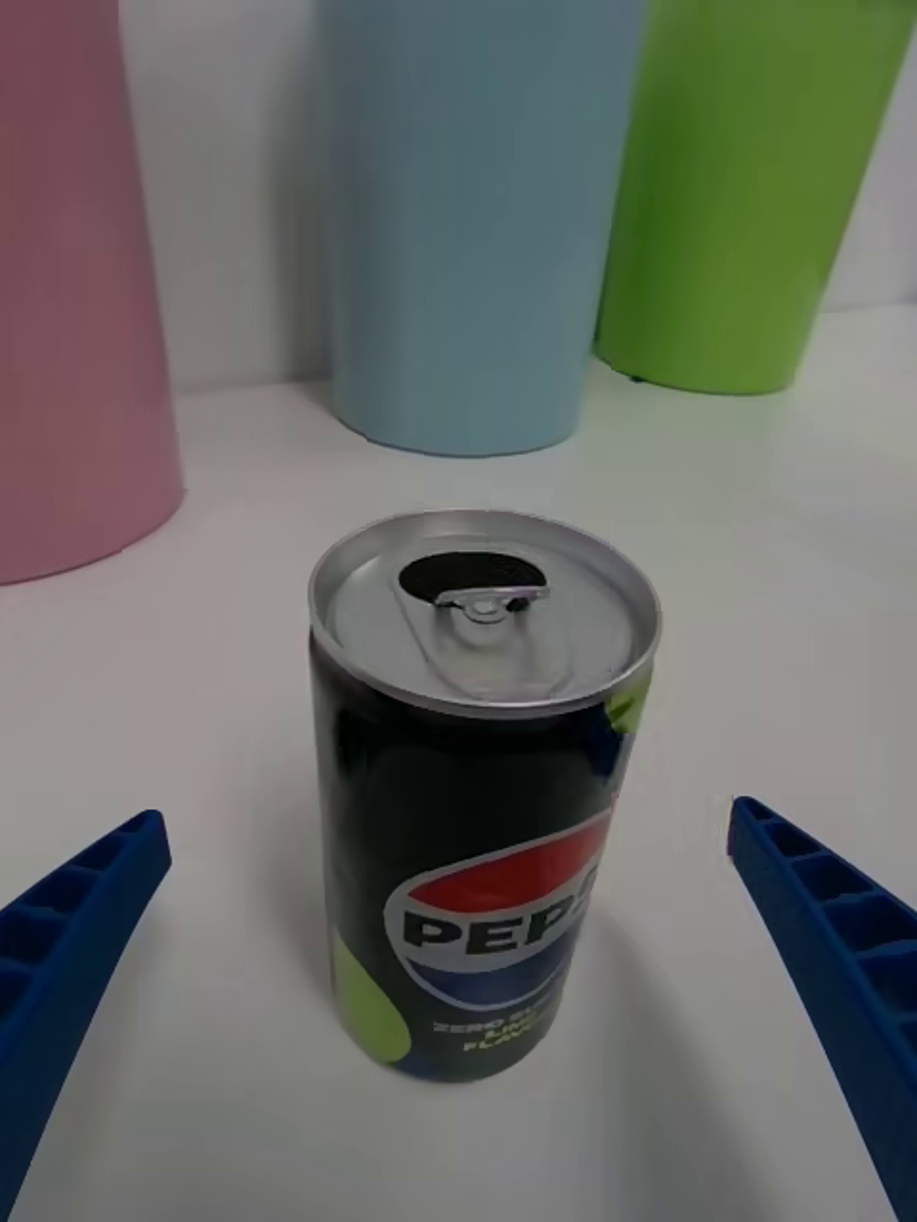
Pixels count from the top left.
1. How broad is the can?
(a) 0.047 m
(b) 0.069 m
a
